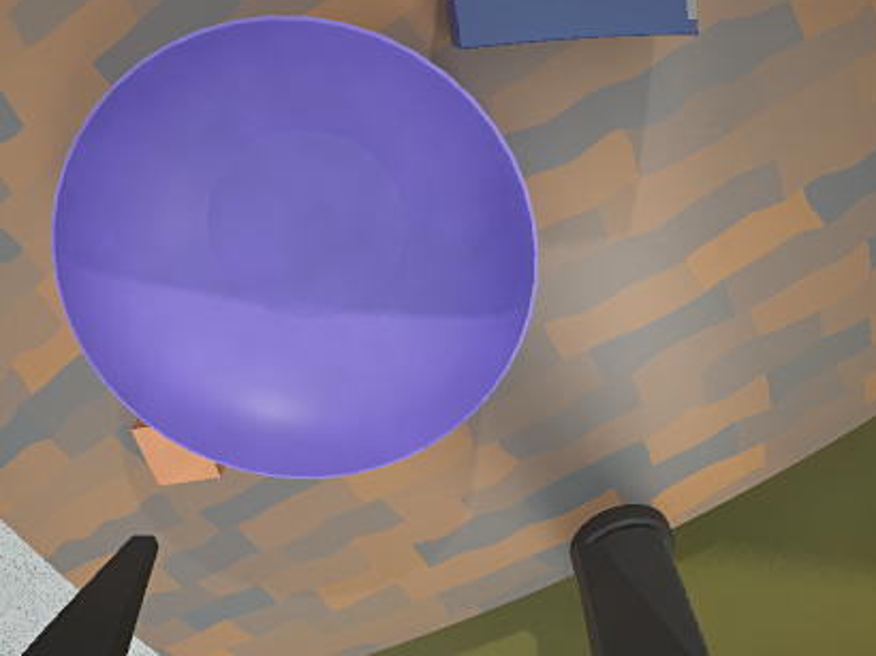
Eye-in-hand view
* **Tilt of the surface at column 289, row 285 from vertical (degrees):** 90 degrees
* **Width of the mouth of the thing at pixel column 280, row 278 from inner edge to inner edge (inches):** 9.8 inches
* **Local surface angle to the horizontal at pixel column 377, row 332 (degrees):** 29 degrees
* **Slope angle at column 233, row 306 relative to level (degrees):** 27 degrees
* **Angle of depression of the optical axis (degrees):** 63 degrees
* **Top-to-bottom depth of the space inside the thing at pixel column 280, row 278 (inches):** 3.2 inches
